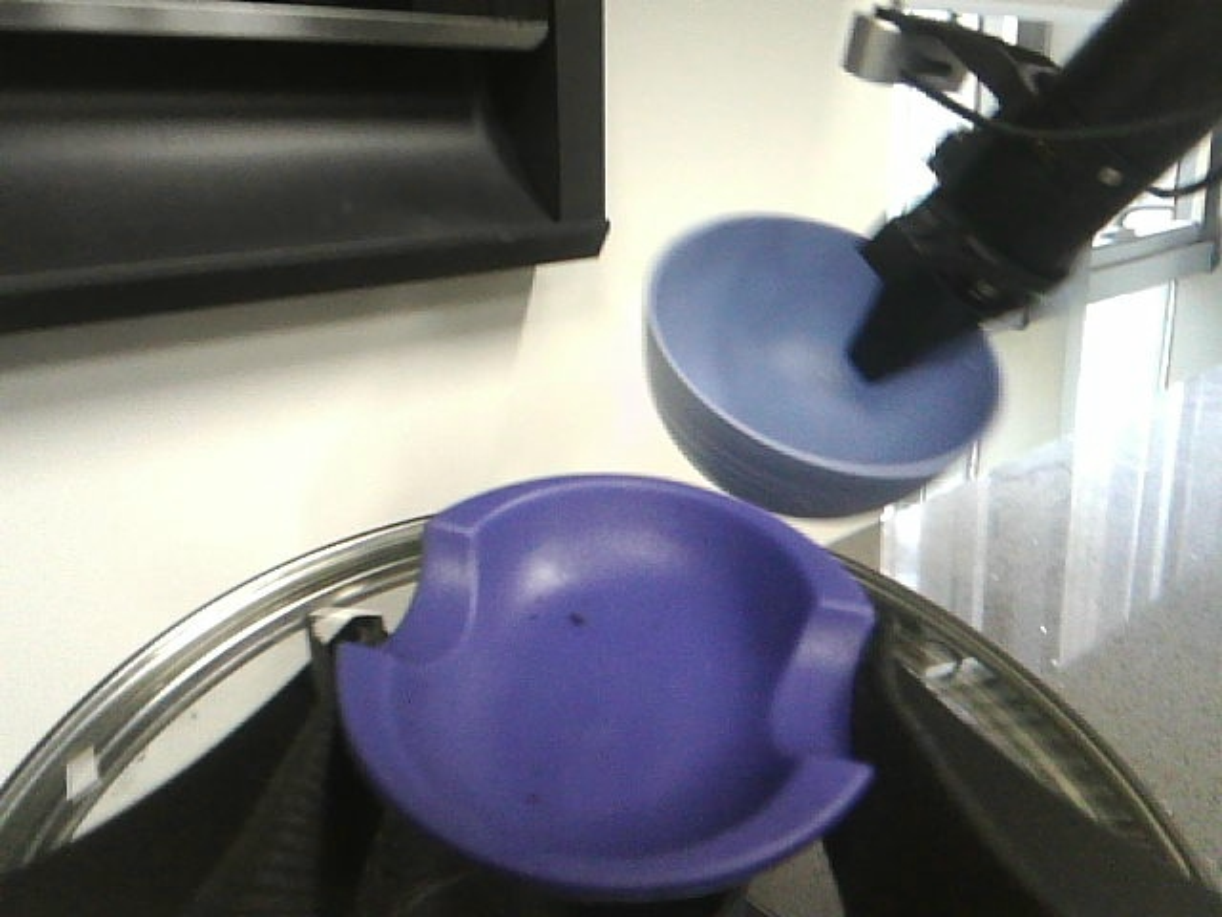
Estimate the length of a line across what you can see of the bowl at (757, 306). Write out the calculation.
Physical span ≈ 13.2 cm
Opposite edges: (661, 260), (933, 476)
Apparent span = √((933 − 661)² + (476 − 260)²) = 347 px
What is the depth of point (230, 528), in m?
0.510
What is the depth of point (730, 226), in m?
0.393
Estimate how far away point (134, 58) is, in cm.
41.0
